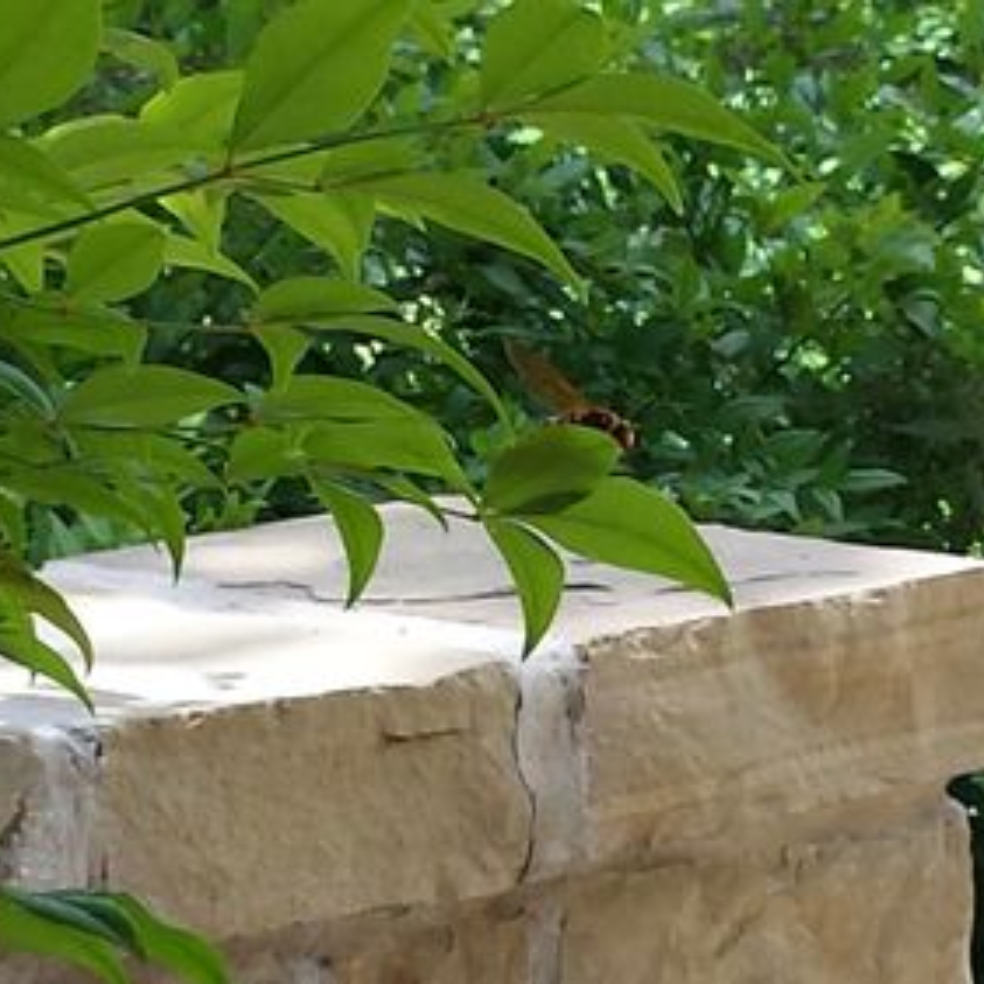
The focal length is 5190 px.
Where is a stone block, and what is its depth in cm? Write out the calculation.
Position in the image: (316, 803)
Edges: (99, 831), (520, 779)
Size in the image = sqrt((520 - 99)^2 + (831 - 779)^2) = 424 px
Real size ≈ 17.3 cm
Depth = focal length * real size / size in the image = 5190 * 17.3 / 424 = 211.8 cm
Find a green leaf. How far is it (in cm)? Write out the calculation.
Position in the image: (663, 110)
Edges: (534, 103), (782, 152)
Size in the image = sqrt((782 - 534)^2 + (152 - 103)^2) = 253 px
Real size ≈ 6.0 cm
Depth = focal length * real size / size in the image = 5190 * 6.0 / 253 = 123.1 cm
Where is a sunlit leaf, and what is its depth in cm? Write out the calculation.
Position in the image: (474, 215)
Edges: (365, 180), (579, 278)
Size in the image = sqrt((579 - 365)^2 + (278 - 180)^2) = 235 px
Real size ≈ 5.7 cm
Depth = focal length * real size / size in the image = 5190 * 5.7 / 235 = 125.9 cm
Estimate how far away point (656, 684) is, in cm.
230.5
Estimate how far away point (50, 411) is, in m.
1.321
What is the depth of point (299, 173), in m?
1.279
